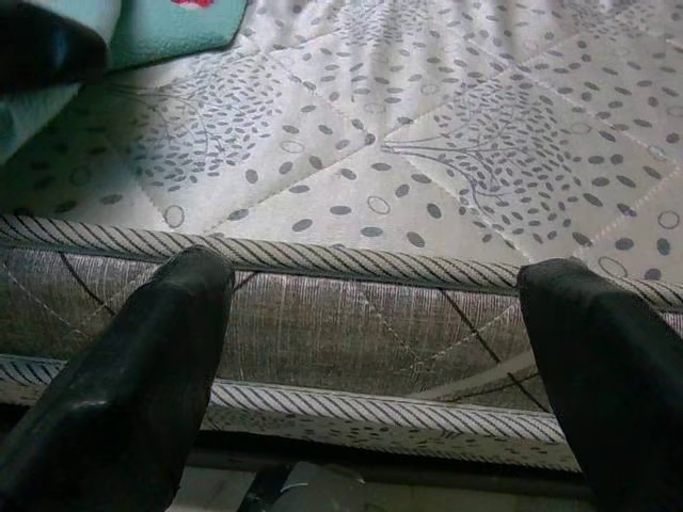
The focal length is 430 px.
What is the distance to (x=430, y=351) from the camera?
0.163 m

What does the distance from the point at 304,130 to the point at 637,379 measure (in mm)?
164

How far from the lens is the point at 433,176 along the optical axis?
0.603 ft

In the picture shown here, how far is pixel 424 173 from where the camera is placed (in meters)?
0.185

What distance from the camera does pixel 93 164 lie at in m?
0.182

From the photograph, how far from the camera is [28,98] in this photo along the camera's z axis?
145mm

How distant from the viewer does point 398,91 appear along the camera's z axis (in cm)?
21.5

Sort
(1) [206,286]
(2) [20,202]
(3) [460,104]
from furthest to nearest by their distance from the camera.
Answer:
(3) [460,104] → (2) [20,202] → (1) [206,286]

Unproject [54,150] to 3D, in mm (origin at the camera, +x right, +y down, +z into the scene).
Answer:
(-122, -43, 186)

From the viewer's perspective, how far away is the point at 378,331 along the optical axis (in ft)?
0.525

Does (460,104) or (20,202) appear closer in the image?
(20,202)

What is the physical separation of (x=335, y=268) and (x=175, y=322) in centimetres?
9.3

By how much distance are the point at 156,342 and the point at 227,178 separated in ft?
0.413

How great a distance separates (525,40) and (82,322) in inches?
10.19

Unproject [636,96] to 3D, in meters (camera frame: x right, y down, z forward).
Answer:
(0.147, -0.078, 0.219)

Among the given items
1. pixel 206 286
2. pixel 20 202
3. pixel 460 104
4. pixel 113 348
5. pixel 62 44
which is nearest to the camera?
pixel 113 348

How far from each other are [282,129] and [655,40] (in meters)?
0.219

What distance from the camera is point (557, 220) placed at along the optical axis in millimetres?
173

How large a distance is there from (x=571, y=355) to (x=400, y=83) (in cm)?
17.4

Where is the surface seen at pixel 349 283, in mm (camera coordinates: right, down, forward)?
(3, 11, 156)

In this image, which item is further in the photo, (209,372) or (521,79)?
(521,79)

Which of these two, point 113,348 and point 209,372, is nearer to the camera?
point 113,348

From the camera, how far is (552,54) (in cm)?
23.6
